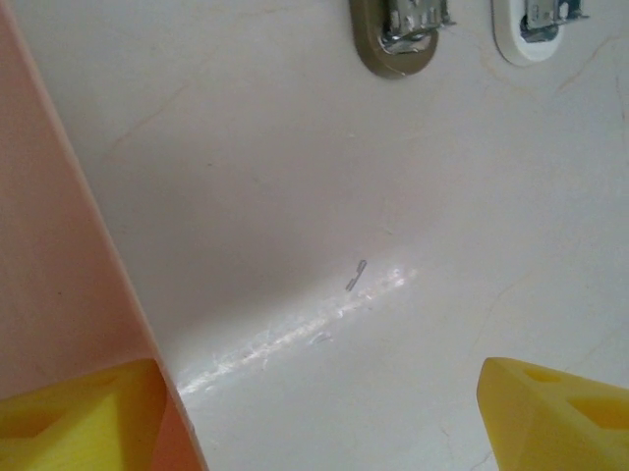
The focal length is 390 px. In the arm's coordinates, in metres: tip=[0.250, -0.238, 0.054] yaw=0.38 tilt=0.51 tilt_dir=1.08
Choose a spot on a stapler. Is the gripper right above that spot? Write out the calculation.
Stapler: pixel (395, 40)
Spot straight below the gripper: (276, 327)
Gap right in the picture ≈ 0.037 m
Gap up in the picture ≈ 0.089 m
Picture right, in the arm's axes = (cos(yaw), sin(yaw)) = (cos(0.38), sin(0.38)) = (0.929, 0.371)
Picture up, in the arm's axes = (-sin(yaw), cos(yaw)) = (-0.371, 0.929)
Move = gap right × picture right + gap up × picture up = 0.037 × (0.929, 0.371) + 0.089 × (-0.371, 0.929) = (0.001, 0.096) m
Target = tip + move = (0.250, -0.238) + (0.001, 0.096) = (0.251, -0.142) m
Distance to move = √(0.001² + 0.096²) = 0.096 m
Lined up (within 0.02 m)? 0.096 ≥ 0.02, so no
